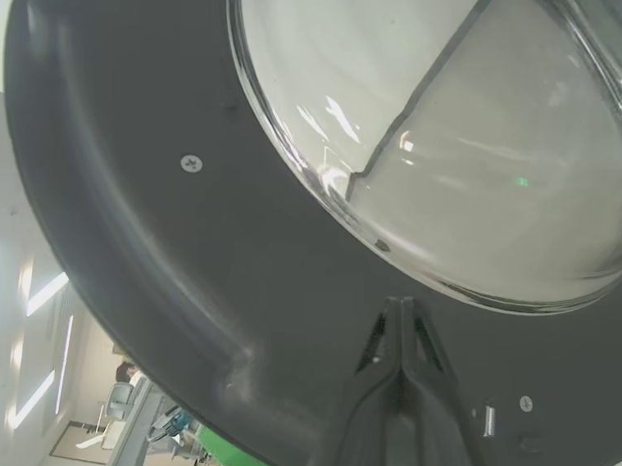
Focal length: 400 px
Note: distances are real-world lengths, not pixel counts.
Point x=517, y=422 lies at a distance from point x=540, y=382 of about 1.8 centimetres.
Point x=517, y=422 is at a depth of 12.5 centimetres.
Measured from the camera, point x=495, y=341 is 13.8 centimetres away.
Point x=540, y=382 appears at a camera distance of 13.2 centimetres.
